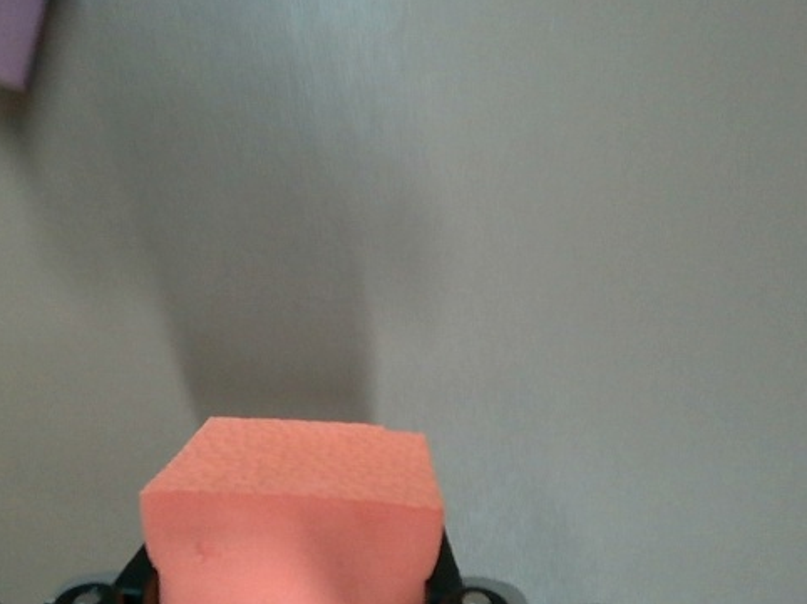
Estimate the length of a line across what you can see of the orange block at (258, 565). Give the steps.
Physical size: about 5.5 cm
Edges: (156, 565), (432, 565)
Apparent size = 432 - 156 = 276 px
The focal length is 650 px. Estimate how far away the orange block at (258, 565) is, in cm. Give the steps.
Distance = focal length * physical size / apparent size = 650 * 5.5 / 276 = 13.0 cm
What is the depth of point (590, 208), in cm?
23.0
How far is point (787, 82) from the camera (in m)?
0.222
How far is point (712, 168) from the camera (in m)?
0.227
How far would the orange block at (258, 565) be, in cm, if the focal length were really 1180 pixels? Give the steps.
Distance = focal length * physical size / apparent size = 1180 * 5.5 / 276 = 23.5 cm
